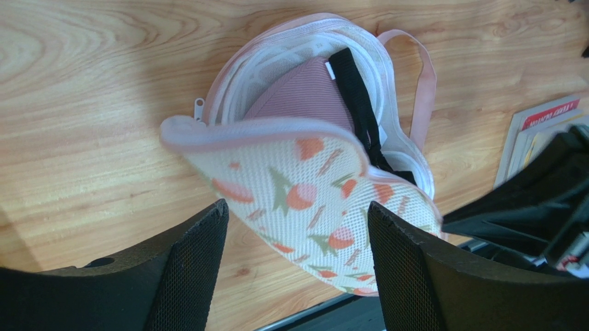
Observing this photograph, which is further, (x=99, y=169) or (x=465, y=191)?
(x=465, y=191)

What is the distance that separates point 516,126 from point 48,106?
55.0cm

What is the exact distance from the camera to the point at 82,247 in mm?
263

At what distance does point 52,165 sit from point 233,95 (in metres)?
0.15

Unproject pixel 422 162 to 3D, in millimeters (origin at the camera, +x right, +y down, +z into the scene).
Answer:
(149, -7, 358)

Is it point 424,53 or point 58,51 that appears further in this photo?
point 424,53

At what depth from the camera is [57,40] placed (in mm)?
195

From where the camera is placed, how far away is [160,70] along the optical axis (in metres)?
0.23

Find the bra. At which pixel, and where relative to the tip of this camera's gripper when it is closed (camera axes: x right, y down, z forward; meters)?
(304,93), offset (0.006, -0.084, 0.111)

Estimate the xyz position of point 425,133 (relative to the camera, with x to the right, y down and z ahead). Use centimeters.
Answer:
(16.1, -4.5, 37.7)

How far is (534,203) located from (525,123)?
0.860ft

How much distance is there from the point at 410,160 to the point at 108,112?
30.0cm

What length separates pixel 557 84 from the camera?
44.6cm

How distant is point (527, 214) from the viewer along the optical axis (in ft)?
0.80

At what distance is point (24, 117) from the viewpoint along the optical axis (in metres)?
0.21

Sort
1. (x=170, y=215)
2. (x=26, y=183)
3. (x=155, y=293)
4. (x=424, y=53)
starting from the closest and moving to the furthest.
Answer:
1. (x=155, y=293)
2. (x=26, y=183)
3. (x=170, y=215)
4. (x=424, y=53)

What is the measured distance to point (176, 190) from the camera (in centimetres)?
27.6

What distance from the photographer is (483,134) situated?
0.43 meters
